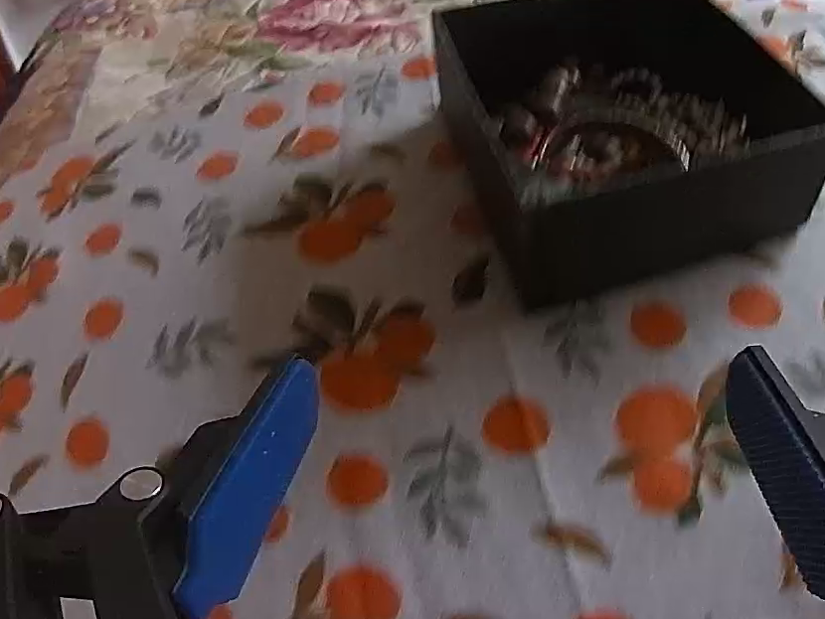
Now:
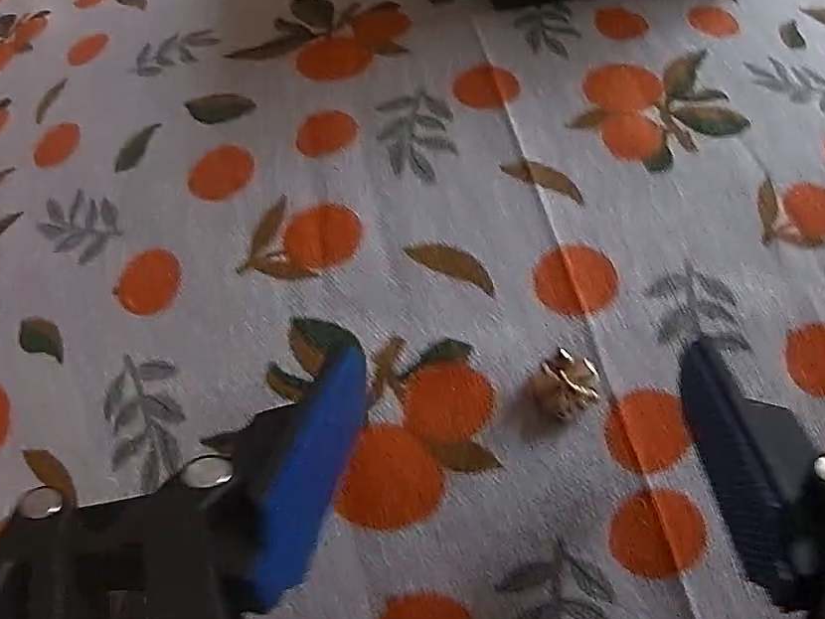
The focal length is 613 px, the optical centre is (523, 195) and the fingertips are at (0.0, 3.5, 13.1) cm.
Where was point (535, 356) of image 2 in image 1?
out of view
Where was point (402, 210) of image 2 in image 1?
[436, 576]
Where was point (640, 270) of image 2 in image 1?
out of view
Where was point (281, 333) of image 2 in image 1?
out of view
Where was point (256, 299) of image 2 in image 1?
out of view
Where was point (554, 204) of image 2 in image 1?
[582, 567]
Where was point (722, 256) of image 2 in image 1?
[740, 606]
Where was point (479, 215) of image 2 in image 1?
[511, 581]
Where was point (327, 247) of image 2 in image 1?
[369, 609]
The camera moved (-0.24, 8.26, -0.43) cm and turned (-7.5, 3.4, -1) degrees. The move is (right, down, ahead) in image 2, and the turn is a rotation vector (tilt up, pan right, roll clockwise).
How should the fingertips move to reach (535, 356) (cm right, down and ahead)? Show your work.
Match in image 1: out of view, so can't triangulate
Depth by eye ≈ 13.9 cm
Right of the camera = (x - centre x) · depth / focal length = (535 - 523) · 13.9 / 613 = 0.3 cm
Down from the camera = (y - centre y) · depth / focal length = (356 - 195) · 13.9 / 613 = 3.7 cm
From the fingertips = (right, down, depth) - fingertips = (0.3, 3.7, 13.9) - (0.0, 3.5, 13.1) = (0.3, 0.2, 0.8) cm
Is that point where the fingertips would close? maybe
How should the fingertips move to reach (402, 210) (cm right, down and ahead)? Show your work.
Match in image 1: (436, 576)
Lens distortion: too large to triangulate
Depth by eye ≈ 16.3 cm
Right of the camera = (x - centre x) · depth / focal length = (402 - 523) · 16.3 / 613 = -3.2 cm
Down from the camera = (y - centre y) · depth / focal length = (210 - 195) · 16.3 / 613 = 0.4 cm
From the fingertips = (right, down, depth) - fingertips = (-3.2, 0.4, 16.3) - (0.0, 3.5, 13.1) = (-3.2, -3.1, 3.2) cm
Is that point where the fingertips would close? no
